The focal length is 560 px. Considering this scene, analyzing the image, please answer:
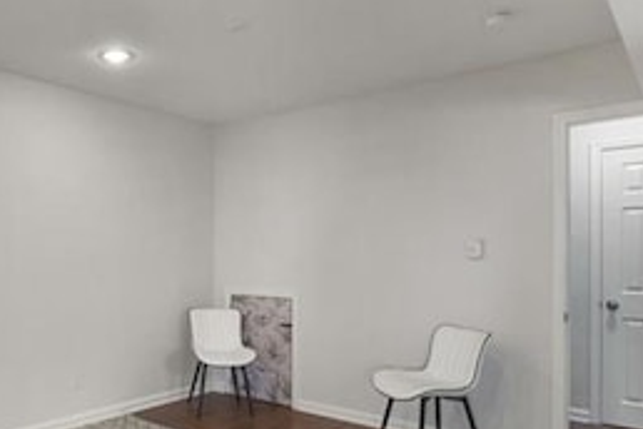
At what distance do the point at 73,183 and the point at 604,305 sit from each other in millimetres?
4209

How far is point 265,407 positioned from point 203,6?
128 inches

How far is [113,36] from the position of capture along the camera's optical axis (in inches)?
121

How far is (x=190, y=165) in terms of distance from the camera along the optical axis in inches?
198

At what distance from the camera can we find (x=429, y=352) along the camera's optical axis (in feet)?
13.8

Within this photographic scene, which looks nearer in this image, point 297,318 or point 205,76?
point 205,76

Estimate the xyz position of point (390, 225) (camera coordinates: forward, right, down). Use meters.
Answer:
(4.52, 0.40, 0.11)

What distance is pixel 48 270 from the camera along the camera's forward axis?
3613mm

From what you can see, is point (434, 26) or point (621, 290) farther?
point (621, 290)

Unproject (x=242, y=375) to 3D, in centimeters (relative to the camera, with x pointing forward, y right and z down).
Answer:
(499, -75, 146)

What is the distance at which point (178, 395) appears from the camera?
4.70m

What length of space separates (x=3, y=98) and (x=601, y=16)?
341cm

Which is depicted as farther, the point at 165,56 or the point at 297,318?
the point at 297,318

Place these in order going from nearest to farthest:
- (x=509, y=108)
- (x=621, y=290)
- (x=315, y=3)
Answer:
(x=315, y=3) < (x=509, y=108) < (x=621, y=290)

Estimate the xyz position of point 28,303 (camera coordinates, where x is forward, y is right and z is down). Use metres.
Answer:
(3.45, -2.02, 0.61)

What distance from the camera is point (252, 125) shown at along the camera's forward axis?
16.9ft

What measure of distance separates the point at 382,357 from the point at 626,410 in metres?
1.93

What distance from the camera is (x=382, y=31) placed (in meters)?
3.44

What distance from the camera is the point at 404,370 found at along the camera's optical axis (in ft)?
14.0

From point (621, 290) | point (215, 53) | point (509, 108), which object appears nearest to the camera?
point (215, 53)

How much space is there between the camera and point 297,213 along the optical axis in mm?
4864

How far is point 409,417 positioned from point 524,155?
1.93 metres

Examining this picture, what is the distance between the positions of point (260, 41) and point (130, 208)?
5.80 ft
